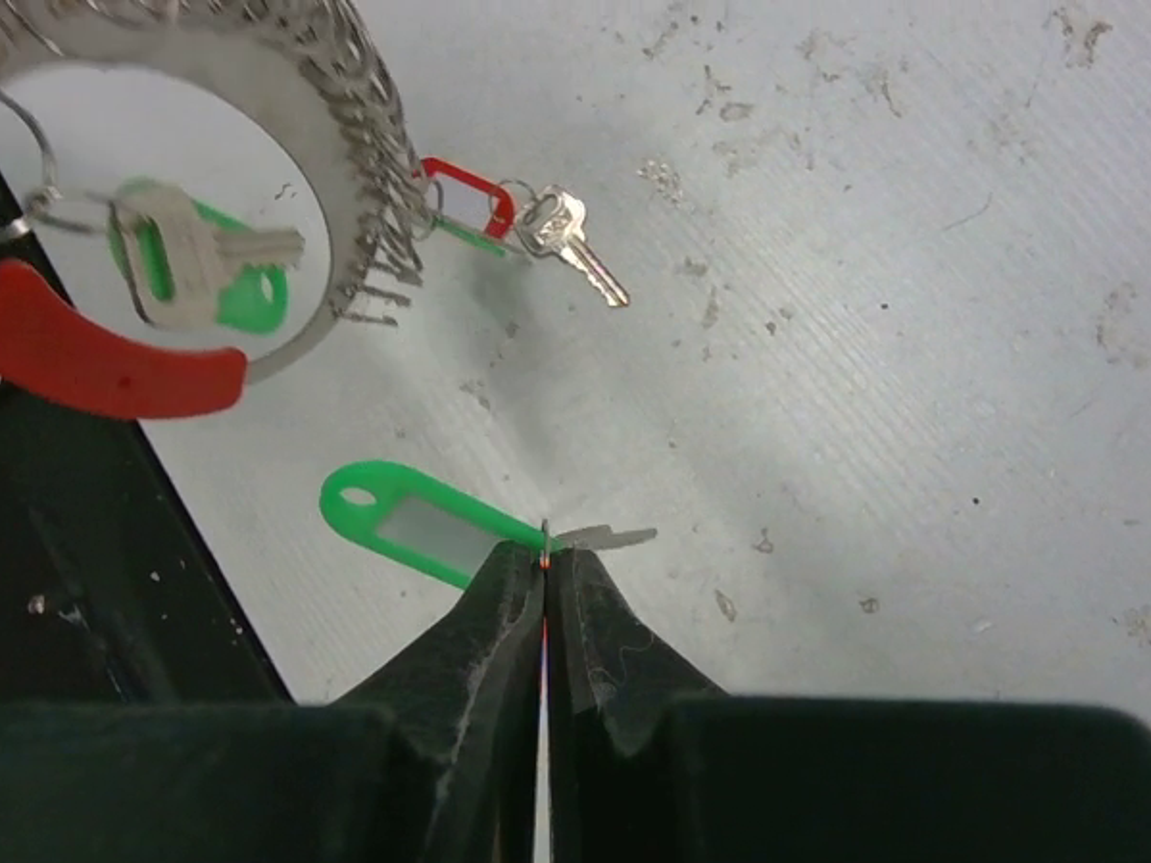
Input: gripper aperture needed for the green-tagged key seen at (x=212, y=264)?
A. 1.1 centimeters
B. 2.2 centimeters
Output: B. 2.2 centimeters
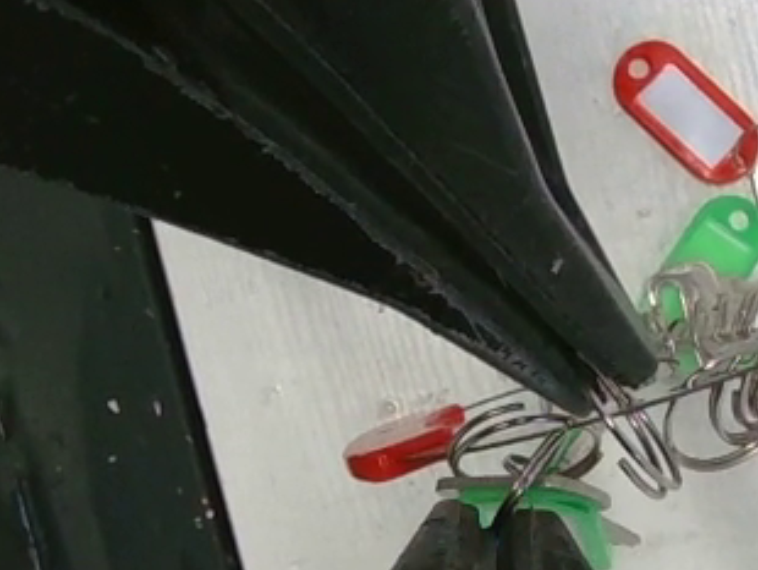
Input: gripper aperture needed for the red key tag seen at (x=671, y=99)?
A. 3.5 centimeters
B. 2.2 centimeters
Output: B. 2.2 centimeters
